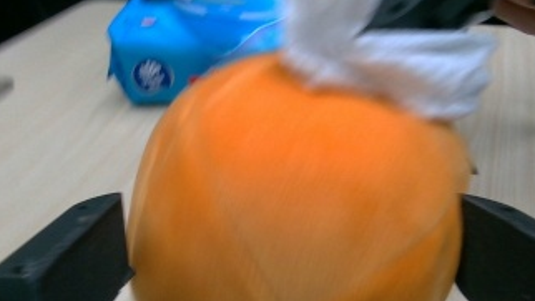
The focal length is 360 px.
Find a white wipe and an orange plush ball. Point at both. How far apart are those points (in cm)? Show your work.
White wipe: at (414, 67), depth ≈ 8.9 cm
Orange plush ball: at (294, 230), depth ≈ 8.3 cm
Difference across the image ≈ 5.0 cm
Depth difference = 8.9 - 8.3 = 0.6 cm
Total distance = √(difference across the image² + depth difference²) = √(5.0² + 0.6²) = 5.0 cm
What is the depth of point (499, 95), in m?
0.285
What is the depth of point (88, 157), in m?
0.282
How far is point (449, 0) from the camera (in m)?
0.091
